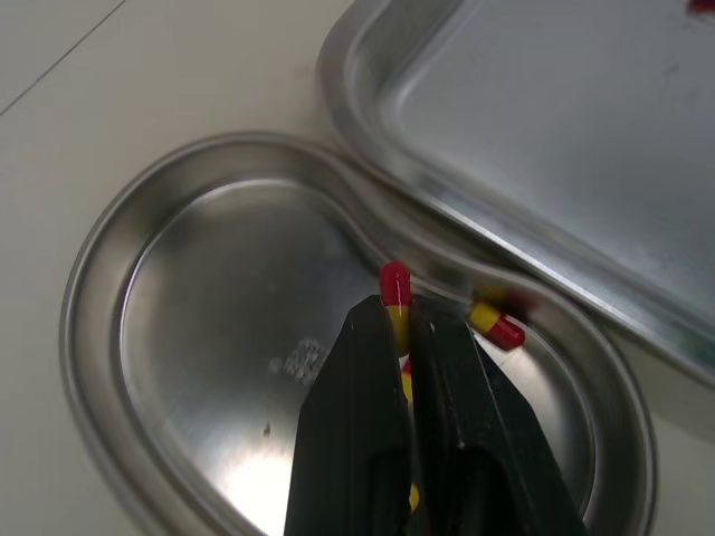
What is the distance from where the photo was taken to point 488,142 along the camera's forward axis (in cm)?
17.4

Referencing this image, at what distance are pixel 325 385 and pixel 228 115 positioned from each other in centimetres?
15.8

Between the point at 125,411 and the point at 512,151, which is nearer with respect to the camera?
the point at 125,411

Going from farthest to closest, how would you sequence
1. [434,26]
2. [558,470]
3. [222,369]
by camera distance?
[434,26], [222,369], [558,470]

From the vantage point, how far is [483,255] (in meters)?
0.139

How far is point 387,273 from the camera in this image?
0.351 ft

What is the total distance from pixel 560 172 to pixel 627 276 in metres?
0.046

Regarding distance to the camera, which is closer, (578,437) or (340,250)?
(578,437)

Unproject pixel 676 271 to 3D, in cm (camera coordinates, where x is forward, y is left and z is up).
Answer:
(14.8, -10.8, -0.1)

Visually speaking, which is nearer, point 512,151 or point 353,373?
point 353,373

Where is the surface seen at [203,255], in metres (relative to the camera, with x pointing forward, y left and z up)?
(0.165, 0.058, 0.005)

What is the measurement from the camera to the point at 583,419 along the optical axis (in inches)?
5.08

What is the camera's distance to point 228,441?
146 millimetres

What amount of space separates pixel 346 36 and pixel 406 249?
8.8cm

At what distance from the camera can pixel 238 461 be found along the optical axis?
0.144 meters

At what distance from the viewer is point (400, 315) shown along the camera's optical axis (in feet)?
0.302

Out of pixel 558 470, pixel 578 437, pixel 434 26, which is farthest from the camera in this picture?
pixel 434 26

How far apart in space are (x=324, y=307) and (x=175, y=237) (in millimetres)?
62

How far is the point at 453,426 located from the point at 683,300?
0.126m

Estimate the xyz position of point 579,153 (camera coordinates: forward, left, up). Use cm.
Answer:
(16.8, -8.5, 4.4)

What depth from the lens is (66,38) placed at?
0.221 metres

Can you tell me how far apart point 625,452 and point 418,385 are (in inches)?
3.10

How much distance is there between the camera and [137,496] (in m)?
0.129
